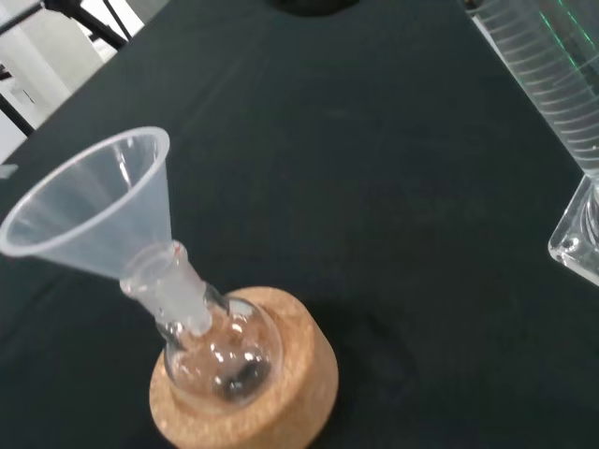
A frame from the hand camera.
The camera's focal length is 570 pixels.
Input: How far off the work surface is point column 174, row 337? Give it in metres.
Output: About 0.060 m
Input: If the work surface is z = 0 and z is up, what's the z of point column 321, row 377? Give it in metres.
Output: About 0.015 m
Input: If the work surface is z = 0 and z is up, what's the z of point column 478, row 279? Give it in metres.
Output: About 0.000 m
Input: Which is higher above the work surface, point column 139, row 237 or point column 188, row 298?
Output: Point column 139, row 237
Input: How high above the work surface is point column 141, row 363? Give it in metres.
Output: About 0.000 m
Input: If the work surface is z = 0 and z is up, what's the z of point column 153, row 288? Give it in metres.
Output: About 0.090 m
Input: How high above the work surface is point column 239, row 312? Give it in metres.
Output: About 0.046 m
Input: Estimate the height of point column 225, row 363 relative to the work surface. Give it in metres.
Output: About 0.042 m
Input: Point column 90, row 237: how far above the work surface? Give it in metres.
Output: About 0.122 m
